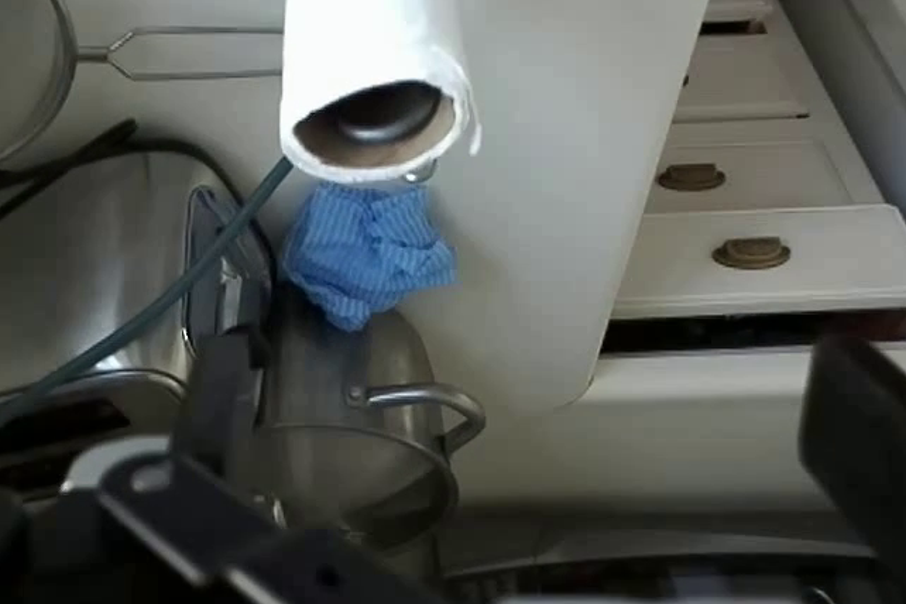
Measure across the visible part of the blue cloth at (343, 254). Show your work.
Real size: about 10.8 cm
Endpoints: (291, 281), (426, 212)
Apparent size = sqrt((426 - 291)^2 + (281 - 212)^2) = 152 px
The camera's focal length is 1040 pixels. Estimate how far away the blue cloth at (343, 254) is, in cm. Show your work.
Distance from the camera = focal length * real size / apparent size = 1040 * 10.8 / 152 = 73.9 cm
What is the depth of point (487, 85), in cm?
67.3
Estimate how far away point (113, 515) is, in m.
0.110
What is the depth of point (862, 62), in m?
1.270
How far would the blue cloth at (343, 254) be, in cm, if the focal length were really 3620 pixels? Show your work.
Distance from the camera = focal length * real size / apparent size = 3620 * 10.8 / 152 = 257.2 cm
